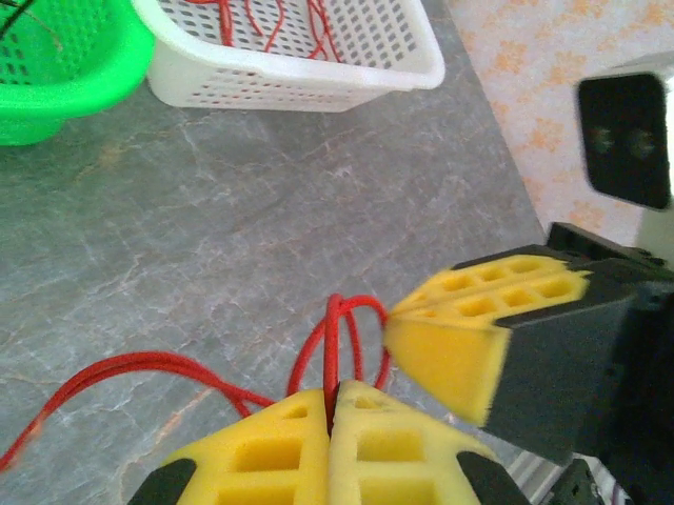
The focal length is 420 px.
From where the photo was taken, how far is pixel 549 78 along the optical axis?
62.7 cm

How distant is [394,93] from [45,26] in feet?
1.155

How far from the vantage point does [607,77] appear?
127 mm

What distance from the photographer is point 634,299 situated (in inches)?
4.55

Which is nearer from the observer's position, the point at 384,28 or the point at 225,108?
the point at 225,108

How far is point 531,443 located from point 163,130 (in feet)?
0.986

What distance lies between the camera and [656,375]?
0.122m

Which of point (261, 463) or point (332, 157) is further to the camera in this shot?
point (332, 157)

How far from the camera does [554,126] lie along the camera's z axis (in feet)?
2.079

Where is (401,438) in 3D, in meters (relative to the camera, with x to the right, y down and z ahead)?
(0.012, 0.032, 0.071)

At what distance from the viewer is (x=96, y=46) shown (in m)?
0.228

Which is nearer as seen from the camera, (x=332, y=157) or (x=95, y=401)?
(x=95, y=401)

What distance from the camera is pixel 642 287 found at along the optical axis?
0.117m

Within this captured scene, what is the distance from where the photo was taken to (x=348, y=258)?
37.5cm

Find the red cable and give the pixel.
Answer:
(335,337)

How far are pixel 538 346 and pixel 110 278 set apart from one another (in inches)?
9.51

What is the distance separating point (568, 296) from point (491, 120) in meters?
0.572

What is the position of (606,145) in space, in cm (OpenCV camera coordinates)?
(9.2, -3.6, 13.7)
